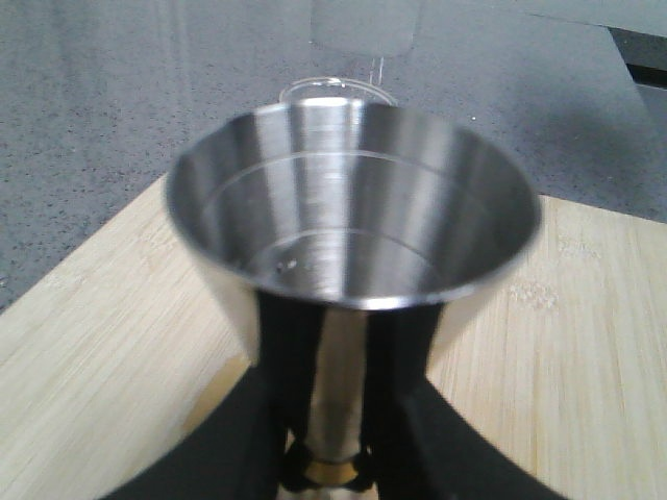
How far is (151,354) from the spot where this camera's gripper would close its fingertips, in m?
0.090

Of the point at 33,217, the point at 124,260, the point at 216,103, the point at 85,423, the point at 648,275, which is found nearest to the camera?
the point at 85,423

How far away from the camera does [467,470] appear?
69mm

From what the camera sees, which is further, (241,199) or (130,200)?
(130,200)

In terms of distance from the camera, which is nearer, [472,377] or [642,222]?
[472,377]

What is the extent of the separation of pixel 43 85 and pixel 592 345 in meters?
0.383

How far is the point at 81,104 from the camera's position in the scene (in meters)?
0.356

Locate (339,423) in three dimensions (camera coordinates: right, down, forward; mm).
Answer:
(1, 30, 80)

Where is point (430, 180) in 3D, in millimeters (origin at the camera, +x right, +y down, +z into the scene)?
(18, -9, 95)

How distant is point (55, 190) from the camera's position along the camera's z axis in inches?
10.92

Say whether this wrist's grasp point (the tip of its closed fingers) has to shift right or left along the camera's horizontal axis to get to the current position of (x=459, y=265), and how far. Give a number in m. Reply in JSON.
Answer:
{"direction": "right", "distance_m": 0.023}

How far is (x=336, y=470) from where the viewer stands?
0.096m

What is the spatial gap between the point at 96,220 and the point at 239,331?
21.8 centimetres

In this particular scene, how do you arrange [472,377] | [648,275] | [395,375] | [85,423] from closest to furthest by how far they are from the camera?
1. [395,375]
2. [85,423]
3. [472,377]
4. [648,275]

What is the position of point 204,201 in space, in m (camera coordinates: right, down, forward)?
(-0.020, -0.004, 0.081)

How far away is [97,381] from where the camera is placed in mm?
170

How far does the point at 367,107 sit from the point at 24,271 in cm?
20.0

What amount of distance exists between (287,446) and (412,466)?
2.4 centimetres

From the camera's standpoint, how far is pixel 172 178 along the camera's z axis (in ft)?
0.236

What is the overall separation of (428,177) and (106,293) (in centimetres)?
15.2

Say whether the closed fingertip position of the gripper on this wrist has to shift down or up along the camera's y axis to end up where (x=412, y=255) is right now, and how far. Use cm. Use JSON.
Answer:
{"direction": "up", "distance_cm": 2.8}

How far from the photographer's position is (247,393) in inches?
3.39

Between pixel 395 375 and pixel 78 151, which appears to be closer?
pixel 395 375

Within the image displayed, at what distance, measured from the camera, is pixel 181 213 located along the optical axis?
0.235 ft

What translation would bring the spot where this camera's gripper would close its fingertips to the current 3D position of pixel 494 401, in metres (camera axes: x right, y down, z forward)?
(0.055, 0.026, 0.061)

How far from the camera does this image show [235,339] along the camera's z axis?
0.188 meters

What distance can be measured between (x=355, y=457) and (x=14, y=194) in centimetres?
25.4
